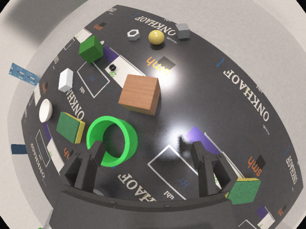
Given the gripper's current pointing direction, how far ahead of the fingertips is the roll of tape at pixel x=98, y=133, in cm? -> 8.3
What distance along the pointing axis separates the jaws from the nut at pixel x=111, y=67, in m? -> 0.206
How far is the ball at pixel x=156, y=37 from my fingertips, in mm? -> 242
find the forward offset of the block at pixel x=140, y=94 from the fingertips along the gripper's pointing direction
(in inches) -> 3.5
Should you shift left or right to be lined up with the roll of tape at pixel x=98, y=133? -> left
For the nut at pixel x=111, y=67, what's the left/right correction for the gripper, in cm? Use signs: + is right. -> -10.3
